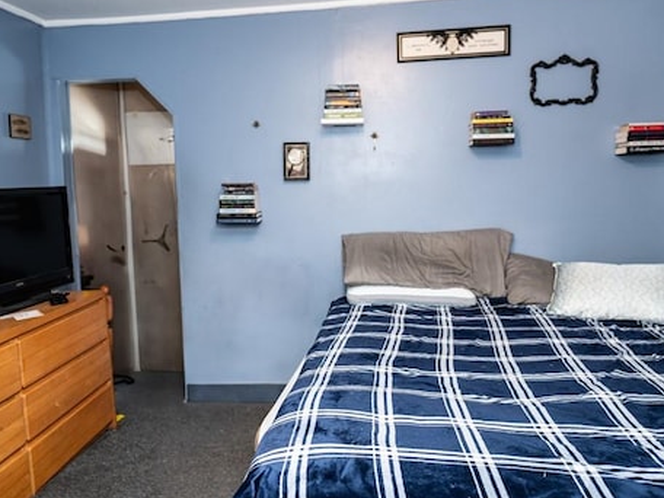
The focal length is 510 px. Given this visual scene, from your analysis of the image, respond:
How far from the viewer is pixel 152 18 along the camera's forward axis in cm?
310

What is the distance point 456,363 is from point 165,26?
2.66m

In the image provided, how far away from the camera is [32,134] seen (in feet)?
10.1

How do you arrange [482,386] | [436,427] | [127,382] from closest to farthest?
1. [436,427]
2. [482,386]
3. [127,382]

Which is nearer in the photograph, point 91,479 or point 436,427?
point 436,427

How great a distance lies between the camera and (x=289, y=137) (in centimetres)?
314

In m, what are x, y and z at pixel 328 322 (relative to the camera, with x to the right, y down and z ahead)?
(-0.02, 0.36, 2.52)

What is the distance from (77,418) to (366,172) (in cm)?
209

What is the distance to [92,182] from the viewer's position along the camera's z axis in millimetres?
3639

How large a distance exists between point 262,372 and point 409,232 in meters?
1.31

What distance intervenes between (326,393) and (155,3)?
254 cm

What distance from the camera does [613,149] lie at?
299 centimetres

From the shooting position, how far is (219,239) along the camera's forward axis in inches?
128

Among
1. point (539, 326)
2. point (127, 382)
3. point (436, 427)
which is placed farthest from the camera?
point (127, 382)

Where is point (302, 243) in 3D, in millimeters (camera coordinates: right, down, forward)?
(-193, -35, 3224)

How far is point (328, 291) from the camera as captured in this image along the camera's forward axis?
3243 millimetres

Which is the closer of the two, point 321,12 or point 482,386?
point 482,386

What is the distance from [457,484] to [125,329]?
11.1 feet

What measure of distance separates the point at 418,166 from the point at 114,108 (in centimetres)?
237

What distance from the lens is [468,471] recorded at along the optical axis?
1.19m

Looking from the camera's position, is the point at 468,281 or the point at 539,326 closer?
the point at 539,326

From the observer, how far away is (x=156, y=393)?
11.4 feet

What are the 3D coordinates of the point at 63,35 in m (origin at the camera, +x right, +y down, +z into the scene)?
(-1.75, -1.39, 3.15)
